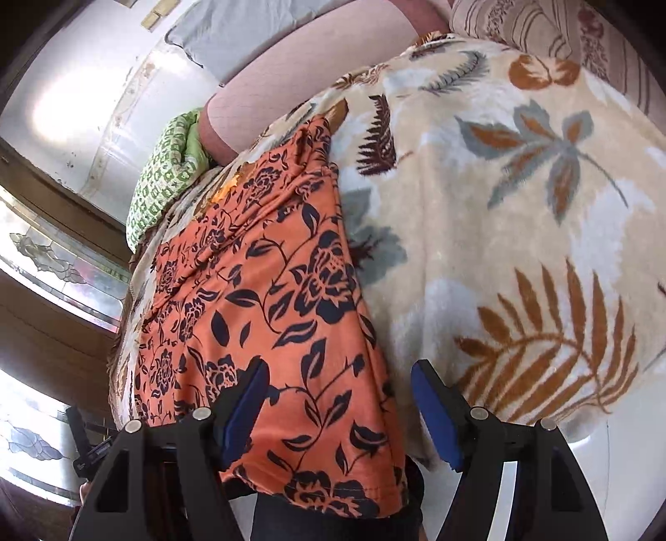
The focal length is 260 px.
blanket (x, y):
(520,217)
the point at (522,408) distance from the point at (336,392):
11.6 centimetres
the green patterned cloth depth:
60.2 centimetres
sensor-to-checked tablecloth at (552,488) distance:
not visible
